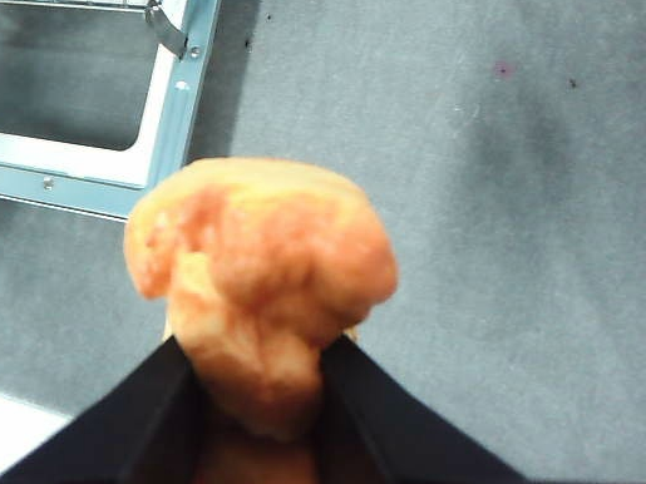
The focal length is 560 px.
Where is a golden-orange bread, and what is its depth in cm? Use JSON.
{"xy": [267, 252], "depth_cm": 8.6}
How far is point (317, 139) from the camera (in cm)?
34.7
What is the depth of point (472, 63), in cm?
32.8
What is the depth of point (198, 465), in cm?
10.1
